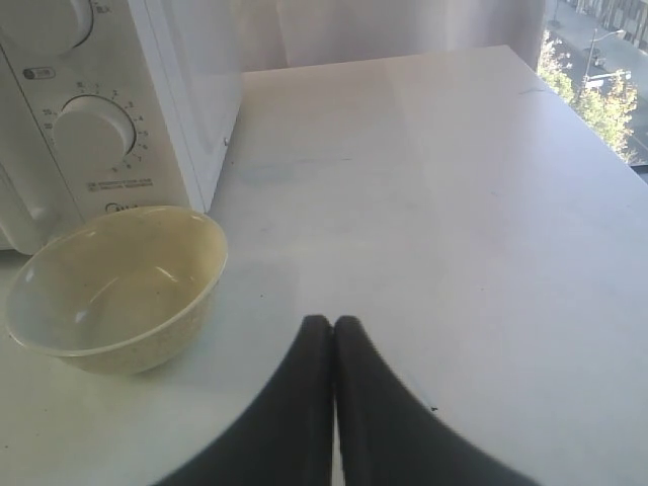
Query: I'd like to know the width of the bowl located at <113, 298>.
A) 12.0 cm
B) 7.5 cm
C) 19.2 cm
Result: A
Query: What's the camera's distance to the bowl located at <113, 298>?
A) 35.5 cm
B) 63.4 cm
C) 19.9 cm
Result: A
